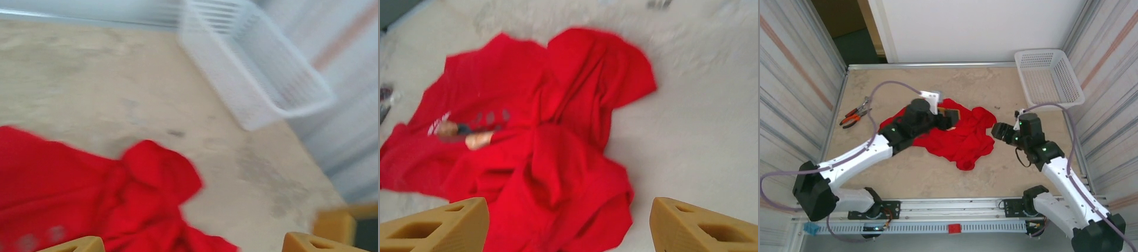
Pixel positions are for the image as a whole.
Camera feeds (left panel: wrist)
Find the left/right offset of the t-shirt near (115, 211) relative to the tips of the gripper. Answer in mm.
85 millimeters to the left or so.

How far ahead of your fingertips is the t-shirt near (115, 211), counting only the way the gripper faces? Answer in mm.
172 millimeters more.

